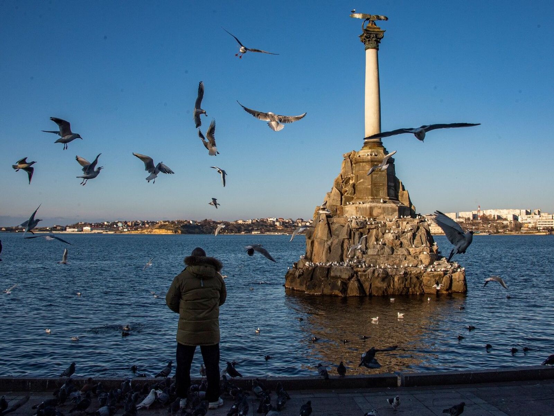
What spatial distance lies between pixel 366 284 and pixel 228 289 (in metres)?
10.7

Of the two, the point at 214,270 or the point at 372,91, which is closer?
the point at 214,270

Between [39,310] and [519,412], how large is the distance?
2493cm

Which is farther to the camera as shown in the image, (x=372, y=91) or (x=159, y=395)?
(x=372, y=91)

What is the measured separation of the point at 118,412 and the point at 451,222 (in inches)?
253

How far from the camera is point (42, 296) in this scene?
101 ft

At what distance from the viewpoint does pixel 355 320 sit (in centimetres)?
2211

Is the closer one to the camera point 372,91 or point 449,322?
point 449,322

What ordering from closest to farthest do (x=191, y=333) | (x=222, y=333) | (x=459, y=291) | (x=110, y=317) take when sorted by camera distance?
(x=191, y=333) → (x=222, y=333) → (x=110, y=317) → (x=459, y=291)

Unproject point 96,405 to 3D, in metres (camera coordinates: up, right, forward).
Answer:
(-2.90, -2.65, 6.99)

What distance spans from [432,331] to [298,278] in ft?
45.0

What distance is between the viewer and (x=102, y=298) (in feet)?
98.9

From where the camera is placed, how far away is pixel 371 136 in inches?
307

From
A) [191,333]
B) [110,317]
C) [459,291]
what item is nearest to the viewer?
[191,333]

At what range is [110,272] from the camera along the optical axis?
49156mm

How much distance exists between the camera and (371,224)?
32406 millimetres

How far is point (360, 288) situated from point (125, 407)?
949 inches

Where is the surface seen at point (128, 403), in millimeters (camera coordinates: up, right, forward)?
(-2657, -2021, 6480)

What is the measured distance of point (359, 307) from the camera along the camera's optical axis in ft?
84.4

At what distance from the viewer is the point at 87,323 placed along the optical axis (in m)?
22.1

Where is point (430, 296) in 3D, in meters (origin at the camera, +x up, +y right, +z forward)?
(-5.44, 9.45, 29.36)

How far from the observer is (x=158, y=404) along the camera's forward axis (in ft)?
22.9

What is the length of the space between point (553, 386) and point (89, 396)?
23.6 feet
